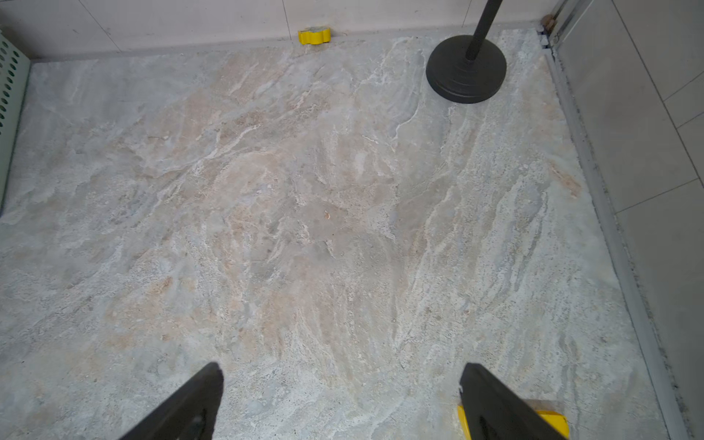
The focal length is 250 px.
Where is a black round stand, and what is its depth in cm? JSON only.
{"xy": [465, 70], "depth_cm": 37.6}
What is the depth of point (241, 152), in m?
0.376
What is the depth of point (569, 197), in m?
0.322
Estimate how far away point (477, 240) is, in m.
0.312
